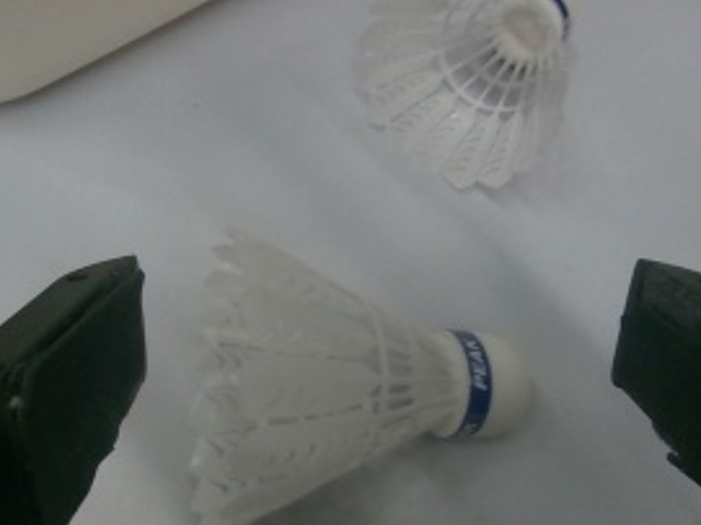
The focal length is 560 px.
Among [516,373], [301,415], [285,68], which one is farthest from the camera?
[285,68]

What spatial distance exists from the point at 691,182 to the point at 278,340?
0.161 meters

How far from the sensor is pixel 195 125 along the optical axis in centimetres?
18.3

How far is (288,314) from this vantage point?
0.349ft

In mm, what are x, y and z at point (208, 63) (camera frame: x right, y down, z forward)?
(-50, -70, 194)

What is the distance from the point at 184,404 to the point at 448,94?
0.131 metres

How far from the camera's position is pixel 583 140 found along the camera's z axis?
19.6 cm

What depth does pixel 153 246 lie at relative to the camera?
0.163 m

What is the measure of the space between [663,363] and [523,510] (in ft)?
0.257

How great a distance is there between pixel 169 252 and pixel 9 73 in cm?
7.2

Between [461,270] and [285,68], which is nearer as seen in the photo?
[461,270]

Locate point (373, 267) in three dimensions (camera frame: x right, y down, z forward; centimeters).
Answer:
(0.7, 0.2, 16.8)

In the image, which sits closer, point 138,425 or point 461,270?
point 138,425

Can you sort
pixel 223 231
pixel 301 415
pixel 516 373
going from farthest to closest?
pixel 223 231
pixel 516 373
pixel 301 415

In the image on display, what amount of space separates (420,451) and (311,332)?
0.192ft

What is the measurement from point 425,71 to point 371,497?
136 millimetres

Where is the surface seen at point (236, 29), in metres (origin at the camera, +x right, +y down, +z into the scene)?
(-0.042, -0.085, 0.202)

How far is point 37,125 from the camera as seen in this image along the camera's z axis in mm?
176

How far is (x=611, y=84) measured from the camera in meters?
0.208

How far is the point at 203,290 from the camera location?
159 millimetres

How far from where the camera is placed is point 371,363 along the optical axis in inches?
4.43

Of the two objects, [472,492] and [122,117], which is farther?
[122,117]

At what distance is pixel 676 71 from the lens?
8.44 inches
